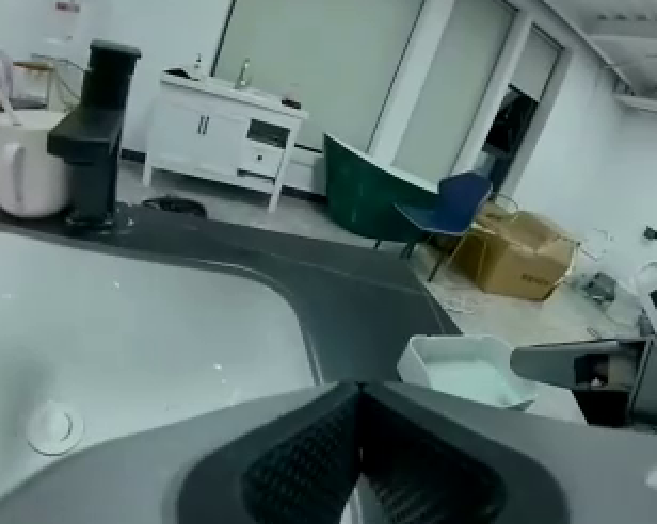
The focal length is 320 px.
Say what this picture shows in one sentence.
A gripper's view over a white sink and dark countertop in a pale room with a white cabinet, a green bathtub, a blue chair and a cardboard box.
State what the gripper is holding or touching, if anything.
Nothing that can be seen
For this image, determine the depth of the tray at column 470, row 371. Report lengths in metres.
Depth: 0.28 m.
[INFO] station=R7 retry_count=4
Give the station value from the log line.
R7
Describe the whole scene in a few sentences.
A gripper with dark textured fingers is in front of a white sink set in a dark countertop, with a black faucet and a white mug at the left. Beyond the counter are a white cabinet with its own faucet, a dark green bathtub, a blue chair and an open cardboard box. The room has pale walls and tall frosted panels.
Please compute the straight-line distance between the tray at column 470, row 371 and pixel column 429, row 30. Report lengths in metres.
approx 3.16 m
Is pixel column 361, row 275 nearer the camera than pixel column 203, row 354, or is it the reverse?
Pixel column 203, row 354 is closer.
